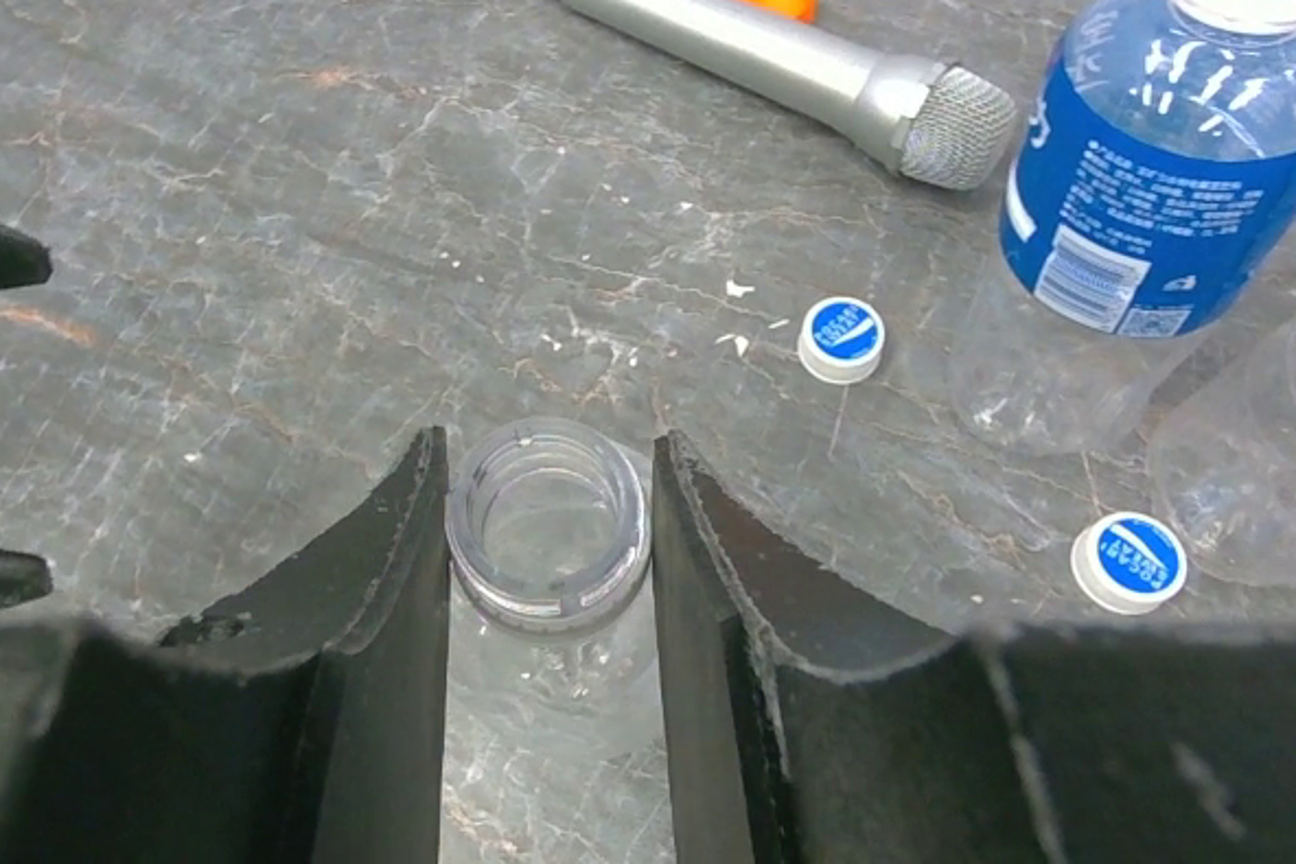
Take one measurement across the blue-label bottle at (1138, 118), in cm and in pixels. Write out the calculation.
Real span ≈ 6.1 cm
Edges: (1053, 59), (1288, 224)
Apparent span = √((1288 − 1053)² + (224 − 59)²) = 287 px
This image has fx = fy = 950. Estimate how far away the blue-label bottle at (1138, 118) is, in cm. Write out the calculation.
Depth = focal length × real span ÷ apparent span = 950 × 6.1 ÷ 287 = 20.2 cm
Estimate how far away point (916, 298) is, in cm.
36.8
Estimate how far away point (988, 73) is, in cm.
41.5
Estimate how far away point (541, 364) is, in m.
0.375
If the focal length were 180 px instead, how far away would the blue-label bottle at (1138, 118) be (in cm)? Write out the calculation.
Depth = focal length × real span ÷ apparent span = 180 × 6.1 ÷ 287 = 3.8 cm
